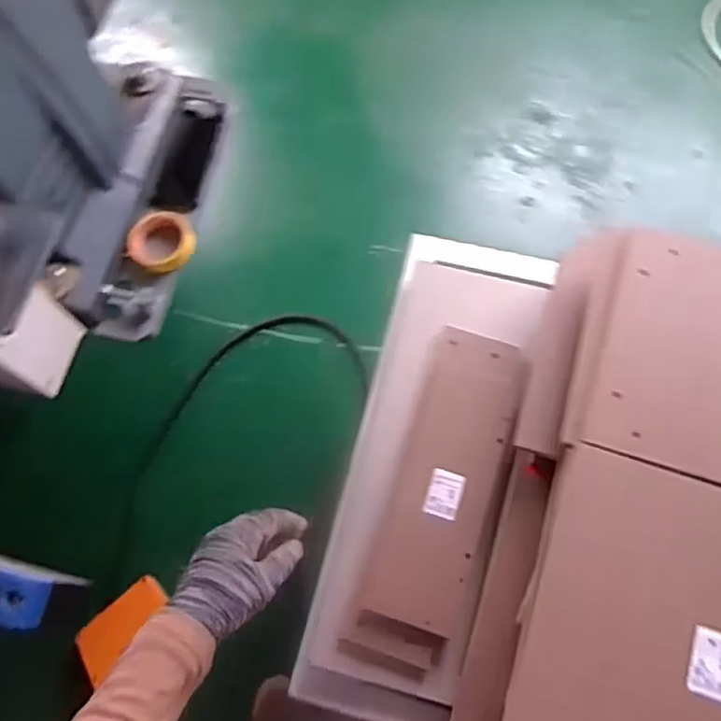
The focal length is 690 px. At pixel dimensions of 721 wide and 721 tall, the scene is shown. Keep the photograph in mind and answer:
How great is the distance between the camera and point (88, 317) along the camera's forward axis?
1.013m

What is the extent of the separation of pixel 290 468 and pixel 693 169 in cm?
142.6

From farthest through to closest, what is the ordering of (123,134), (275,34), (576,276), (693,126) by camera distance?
1. (275,34)
2. (693,126)
3. (123,134)
4. (576,276)

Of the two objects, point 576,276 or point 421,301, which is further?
point 421,301

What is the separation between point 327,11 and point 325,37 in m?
0.075

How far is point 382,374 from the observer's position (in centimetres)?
105.6

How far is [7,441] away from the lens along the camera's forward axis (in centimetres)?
155.2

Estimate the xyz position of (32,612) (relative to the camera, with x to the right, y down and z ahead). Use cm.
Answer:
(-26.7, 20.4, 56.1)

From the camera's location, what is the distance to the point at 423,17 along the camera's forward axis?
2.147 m

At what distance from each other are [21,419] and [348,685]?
1046mm

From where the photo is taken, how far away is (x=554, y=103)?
2.123 metres

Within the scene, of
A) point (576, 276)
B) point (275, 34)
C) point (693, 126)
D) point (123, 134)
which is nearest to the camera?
point (576, 276)

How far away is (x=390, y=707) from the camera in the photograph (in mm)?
878

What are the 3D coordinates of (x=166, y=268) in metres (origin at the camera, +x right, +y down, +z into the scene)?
(-0.302, -0.144, 1.078)

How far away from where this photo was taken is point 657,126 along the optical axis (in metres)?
2.018

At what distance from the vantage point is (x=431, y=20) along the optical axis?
2151 mm

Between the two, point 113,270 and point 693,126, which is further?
point 693,126

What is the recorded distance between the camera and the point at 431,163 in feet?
7.762

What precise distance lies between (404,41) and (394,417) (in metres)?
1.615

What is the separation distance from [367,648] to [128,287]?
638mm

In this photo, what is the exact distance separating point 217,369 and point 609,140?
53.43 inches

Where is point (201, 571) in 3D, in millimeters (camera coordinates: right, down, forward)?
(-130, 171, 562)
